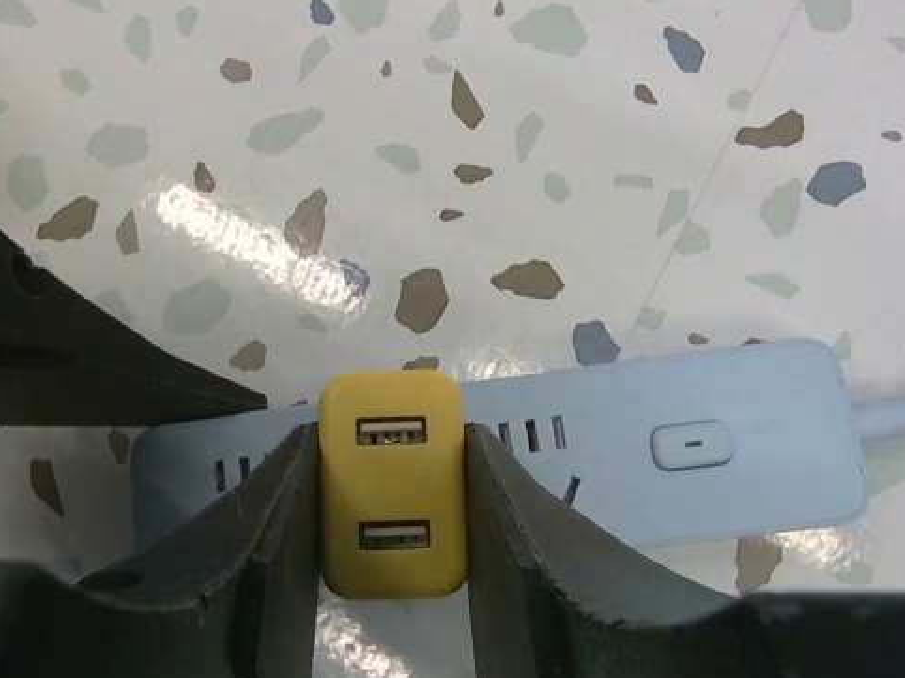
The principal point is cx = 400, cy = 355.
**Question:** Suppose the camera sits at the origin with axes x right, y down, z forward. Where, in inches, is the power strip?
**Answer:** [3.2, 0.7, 6.7]

